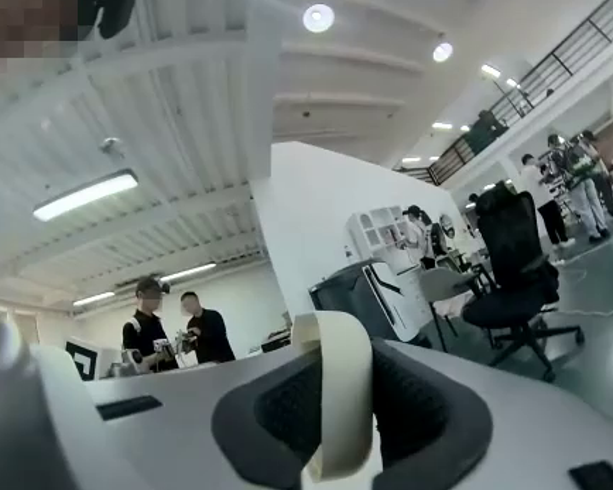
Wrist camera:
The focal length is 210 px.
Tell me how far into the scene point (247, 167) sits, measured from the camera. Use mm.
2383 mm

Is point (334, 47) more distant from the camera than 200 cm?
yep

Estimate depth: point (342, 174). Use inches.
136 in

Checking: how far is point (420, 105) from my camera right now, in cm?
528 cm

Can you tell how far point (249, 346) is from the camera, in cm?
429 cm

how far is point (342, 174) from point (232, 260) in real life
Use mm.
3078 mm

